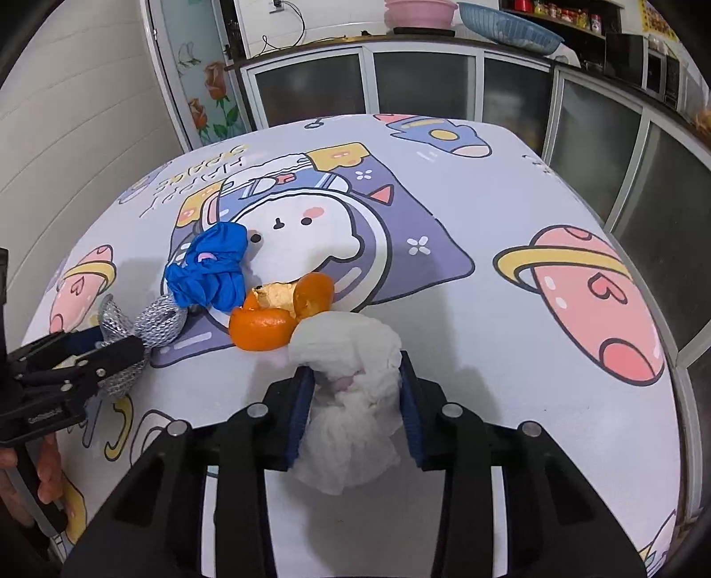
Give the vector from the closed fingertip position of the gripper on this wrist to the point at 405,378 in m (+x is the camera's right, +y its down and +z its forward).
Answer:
(0.018, -0.002, -0.030)

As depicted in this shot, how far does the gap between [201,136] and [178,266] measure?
2068 millimetres

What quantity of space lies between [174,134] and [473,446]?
86.04 inches

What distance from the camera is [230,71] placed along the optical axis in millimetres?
1512

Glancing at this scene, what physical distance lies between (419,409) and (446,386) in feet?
0.182

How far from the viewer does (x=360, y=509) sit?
0.307 ft

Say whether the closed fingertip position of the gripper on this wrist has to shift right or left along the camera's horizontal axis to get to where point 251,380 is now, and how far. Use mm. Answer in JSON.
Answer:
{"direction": "left", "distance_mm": 60}

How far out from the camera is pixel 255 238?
221mm

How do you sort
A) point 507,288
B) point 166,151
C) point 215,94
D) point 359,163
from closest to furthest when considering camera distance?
point 507,288 < point 359,163 < point 166,151 < point 215,94

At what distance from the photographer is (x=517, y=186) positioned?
24.0 cm

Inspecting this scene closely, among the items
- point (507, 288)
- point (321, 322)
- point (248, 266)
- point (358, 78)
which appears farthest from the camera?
point (358, 78)

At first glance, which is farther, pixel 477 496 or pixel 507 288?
pixel 507 288

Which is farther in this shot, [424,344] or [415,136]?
[415,136]

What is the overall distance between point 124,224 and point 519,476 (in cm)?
48.8

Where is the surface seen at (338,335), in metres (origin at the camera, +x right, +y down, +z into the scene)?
(-0.007, 0.018, 0.108)

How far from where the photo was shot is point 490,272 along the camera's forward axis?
0.565 ft

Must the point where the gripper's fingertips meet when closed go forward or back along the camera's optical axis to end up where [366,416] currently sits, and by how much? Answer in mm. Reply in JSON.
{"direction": "back", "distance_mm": 36}

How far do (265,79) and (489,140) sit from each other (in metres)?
0.983

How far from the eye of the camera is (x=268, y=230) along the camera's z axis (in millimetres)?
225

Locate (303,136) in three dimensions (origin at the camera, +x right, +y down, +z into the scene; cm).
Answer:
(-7.9, -23.0, 36.2)

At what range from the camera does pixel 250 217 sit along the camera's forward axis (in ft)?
0.792

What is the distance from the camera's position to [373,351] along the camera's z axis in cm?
10.7

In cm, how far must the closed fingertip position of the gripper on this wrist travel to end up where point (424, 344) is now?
4.1

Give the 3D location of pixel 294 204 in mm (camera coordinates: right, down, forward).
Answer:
(-58, -80, 245)

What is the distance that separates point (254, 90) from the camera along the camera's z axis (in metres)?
0.844

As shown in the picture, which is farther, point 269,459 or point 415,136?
point 415,136

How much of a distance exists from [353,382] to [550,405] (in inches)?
4.28
